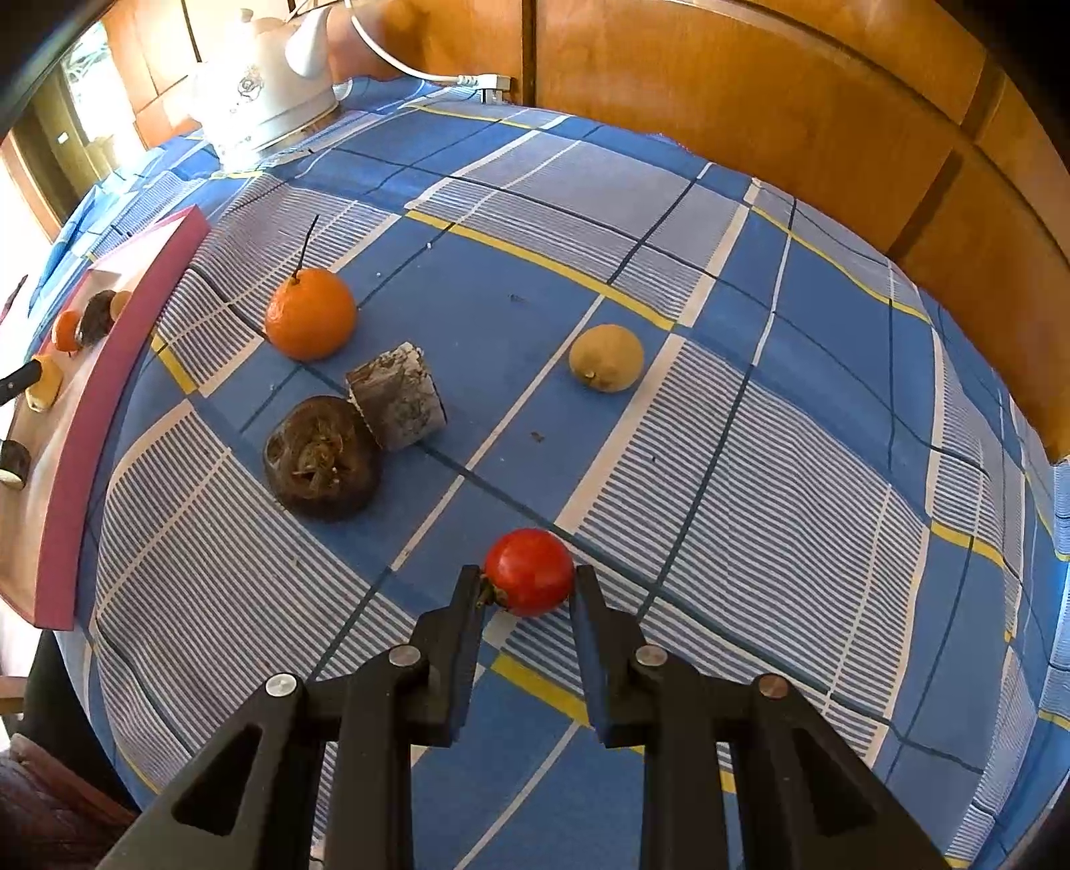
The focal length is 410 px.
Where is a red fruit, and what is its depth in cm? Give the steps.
Position in the image: (530, 571)
Opposite edges: (483, 576), (573, 569)
Apparent span = √((573 - 483)² + (576 - 569)²) = 90 px
True span ≈ 2.5 cm
Distance from the camera = focal length · true span / apparent span = 410 · 2.5 / 90 = 11.4 cm
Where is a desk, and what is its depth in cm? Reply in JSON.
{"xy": [736, 436], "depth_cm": 15.3}
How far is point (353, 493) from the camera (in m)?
0.125
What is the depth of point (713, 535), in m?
0.137
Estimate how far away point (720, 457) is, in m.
0.149
